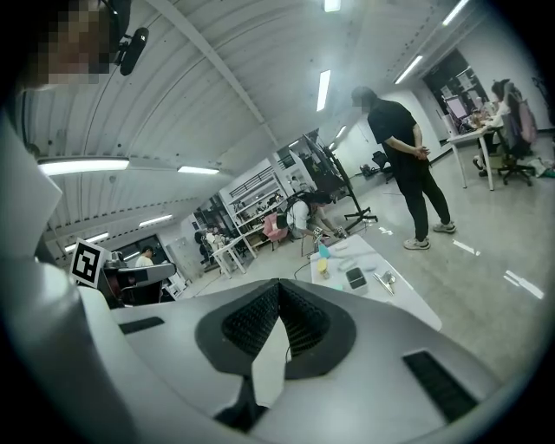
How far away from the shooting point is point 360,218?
211.0 cm

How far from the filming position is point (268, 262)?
2.857 metres

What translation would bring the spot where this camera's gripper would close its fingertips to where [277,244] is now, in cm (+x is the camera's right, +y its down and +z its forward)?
(-5.2, 72.8, 355.8)

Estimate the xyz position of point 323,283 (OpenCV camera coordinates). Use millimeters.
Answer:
(294, 441, 801)

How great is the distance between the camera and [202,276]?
4.650 metres

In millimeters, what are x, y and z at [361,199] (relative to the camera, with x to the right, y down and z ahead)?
(2315, -502, 3379)

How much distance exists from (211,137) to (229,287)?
317.9 centimetres

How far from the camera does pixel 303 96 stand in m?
2.253

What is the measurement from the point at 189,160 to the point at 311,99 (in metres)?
3.196

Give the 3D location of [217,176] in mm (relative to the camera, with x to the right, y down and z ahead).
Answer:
(-2116, -1384, 4068)

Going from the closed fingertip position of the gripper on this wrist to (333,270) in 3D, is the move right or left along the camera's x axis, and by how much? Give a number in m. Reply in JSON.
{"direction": "right", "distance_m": 0.394}

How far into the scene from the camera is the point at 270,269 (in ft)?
8.214

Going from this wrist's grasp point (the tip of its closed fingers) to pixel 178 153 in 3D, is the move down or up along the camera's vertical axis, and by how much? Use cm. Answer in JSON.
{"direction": "up", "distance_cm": 132.7}

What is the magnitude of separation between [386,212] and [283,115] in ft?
10.177

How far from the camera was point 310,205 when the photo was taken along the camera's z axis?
5.143ft

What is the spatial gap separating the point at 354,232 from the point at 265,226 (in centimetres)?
224.4

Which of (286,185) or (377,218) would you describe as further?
(286,185)

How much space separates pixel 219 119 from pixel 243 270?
3161 mm

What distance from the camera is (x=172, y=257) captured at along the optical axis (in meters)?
4.396

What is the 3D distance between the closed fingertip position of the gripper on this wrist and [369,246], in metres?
1.020

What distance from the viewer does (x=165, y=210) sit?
3.824 m

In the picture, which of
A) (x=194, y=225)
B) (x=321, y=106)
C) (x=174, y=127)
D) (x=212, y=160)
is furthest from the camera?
(x=194, y=225)

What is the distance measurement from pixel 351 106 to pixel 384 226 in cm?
409.4

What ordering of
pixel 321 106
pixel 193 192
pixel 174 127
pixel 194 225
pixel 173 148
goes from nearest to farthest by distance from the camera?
pixel 174 127 → pixel 173 148 → pixel 321 106 → pixel 193 192 → pixel 194 225

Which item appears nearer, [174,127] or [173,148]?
[174,127]

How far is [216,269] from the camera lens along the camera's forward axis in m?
4.637

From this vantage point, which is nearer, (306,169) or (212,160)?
(212,160)
